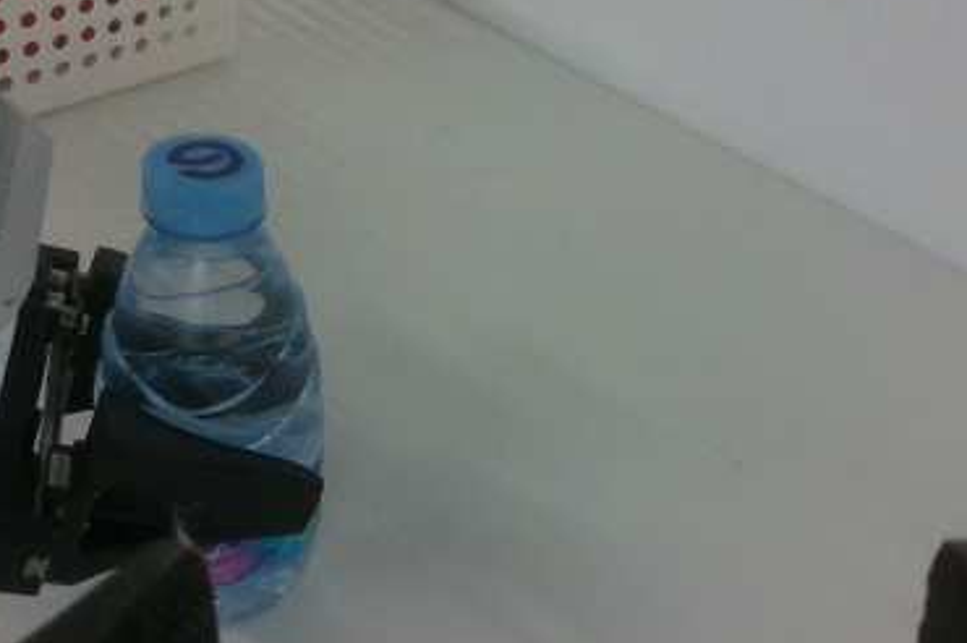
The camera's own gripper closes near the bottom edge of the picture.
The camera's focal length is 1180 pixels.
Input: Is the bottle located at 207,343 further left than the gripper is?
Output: Yes
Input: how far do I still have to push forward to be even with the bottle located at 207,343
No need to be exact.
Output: 8 inches
